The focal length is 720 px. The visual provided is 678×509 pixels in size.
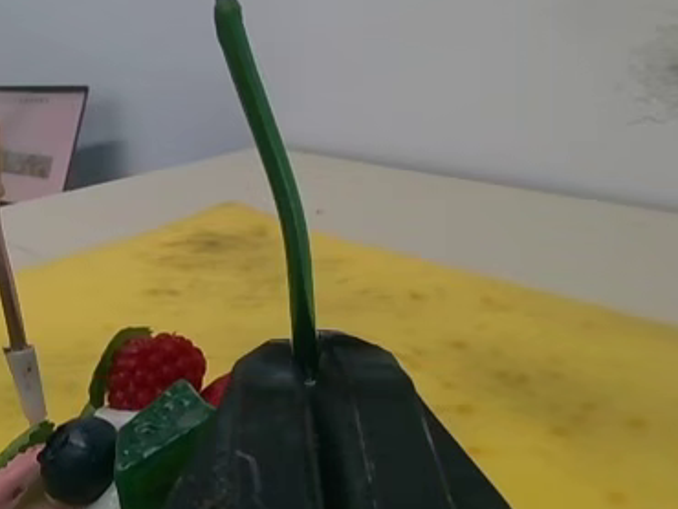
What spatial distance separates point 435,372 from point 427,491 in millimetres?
255

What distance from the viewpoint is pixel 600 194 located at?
651 millimetres

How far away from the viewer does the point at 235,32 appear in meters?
0.085

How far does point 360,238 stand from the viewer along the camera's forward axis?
1.783 feet

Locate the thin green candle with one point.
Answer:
[262, 151]

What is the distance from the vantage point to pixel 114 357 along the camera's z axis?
0.134m

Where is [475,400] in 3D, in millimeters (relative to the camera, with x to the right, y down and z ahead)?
(55, 59, 296)

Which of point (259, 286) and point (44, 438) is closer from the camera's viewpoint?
point (44, 438)

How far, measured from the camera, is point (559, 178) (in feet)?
2.200

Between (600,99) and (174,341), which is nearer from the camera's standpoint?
(174,341)

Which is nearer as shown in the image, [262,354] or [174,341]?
[262,354]

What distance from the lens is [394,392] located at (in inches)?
3.11

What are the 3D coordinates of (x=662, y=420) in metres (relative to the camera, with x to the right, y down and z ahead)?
(0.124, 0.064, 0.289)

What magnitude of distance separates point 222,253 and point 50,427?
1.091 feet

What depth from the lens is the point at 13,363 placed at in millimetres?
134

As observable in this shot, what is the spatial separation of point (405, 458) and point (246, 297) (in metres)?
0.329

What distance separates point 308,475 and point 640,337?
325 millimetres

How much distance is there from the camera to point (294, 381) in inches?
3.11
